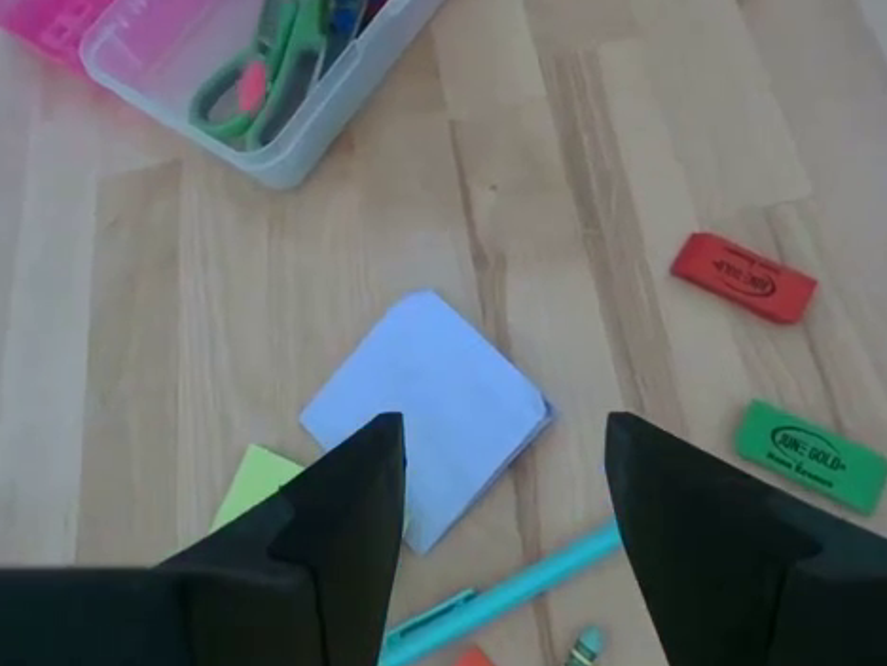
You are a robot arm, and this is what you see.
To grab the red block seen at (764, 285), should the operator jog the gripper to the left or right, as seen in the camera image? right
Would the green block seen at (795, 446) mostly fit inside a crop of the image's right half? yes
